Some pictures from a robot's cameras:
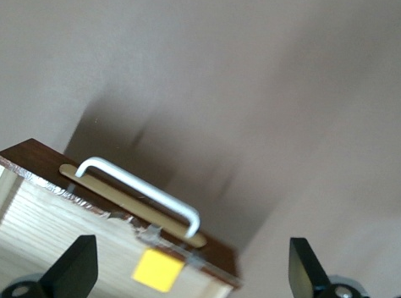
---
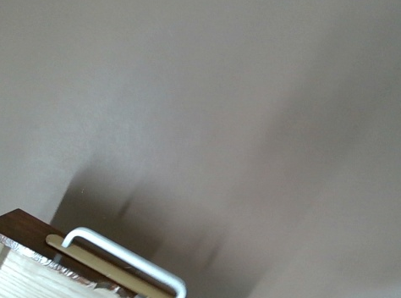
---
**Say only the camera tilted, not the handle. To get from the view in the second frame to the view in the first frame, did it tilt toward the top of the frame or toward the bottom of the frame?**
toward the bottom of the frame

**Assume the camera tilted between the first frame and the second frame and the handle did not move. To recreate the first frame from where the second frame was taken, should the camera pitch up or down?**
down

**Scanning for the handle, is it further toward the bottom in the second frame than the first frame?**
yes

